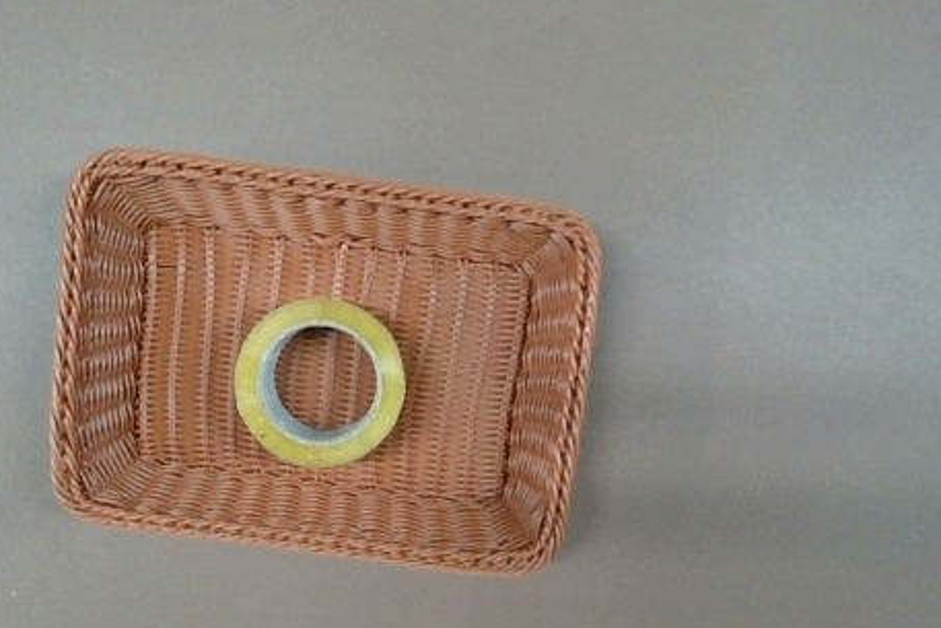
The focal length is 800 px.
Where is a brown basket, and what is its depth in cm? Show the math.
Position in the image: (188, 248)
Edge pixels: (57, 327), (584, 398)
Span in pixels = √((584 - 57)² + (398 - 327)²) = 532 px
Physical span ≈ 34.5 cm
Depth = focal length × physical span / span in pixels = 800 × 34.5 / 532 = 51.9 cm
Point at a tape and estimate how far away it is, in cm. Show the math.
Position in the image: (293, 439)
Edge pixels: (235, 382), (404, 382)
Span in pixels = 404 - 235 = 169 px
Physical span ≈ 11.2 cm
Depth = focal length × physical span / span in pixels = 800 × 11.2 / 169 = 53.0 cm
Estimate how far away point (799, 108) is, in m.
0.565
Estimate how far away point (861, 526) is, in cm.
60.2
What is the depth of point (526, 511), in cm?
55.8
